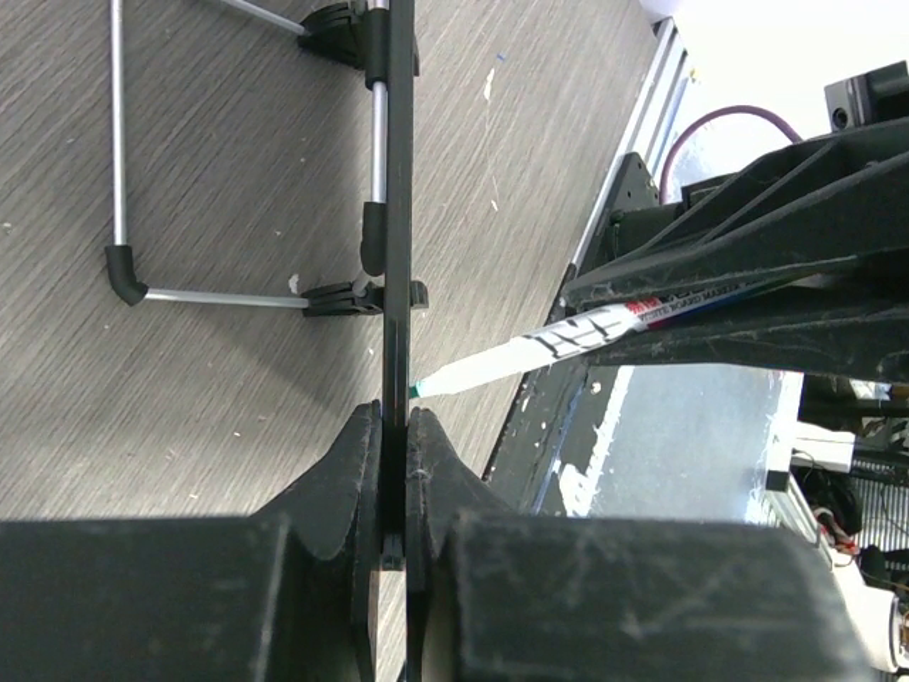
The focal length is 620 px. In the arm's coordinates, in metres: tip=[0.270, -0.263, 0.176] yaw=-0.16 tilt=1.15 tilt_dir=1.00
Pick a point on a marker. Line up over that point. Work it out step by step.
Marker: pixel (590, 330)
Where the gripper would land: (148, 419)
Gap right in the picture ≈ 0.052 m
Gap up in the picture ≈ 0.025 m
Picture right, in the arm's axes = (cos(yaw), sin(yaw)) = (cos(-0.16), sin(-0.16)) = (0.987, -0.159)
Picture up, in the arm's axes = (-sin(yaw), cos(yaw)) = (0.159, 0.987)
Move = gap right × picture right + gap up × picture up = 0.052 × (0.987, -0.159) + 0.025 × (0.159, 0.987) = (0.055, 0.016) m
Target = tip + move = (0.270, -0.263) + (0.055, 0.016) = (0.325, -0.247) m
Length of the move = √(0.055² + 0.016²) = 0.057 m
Already lined up (within 0.02 m)? 0.057 ≥ 0.02, so no
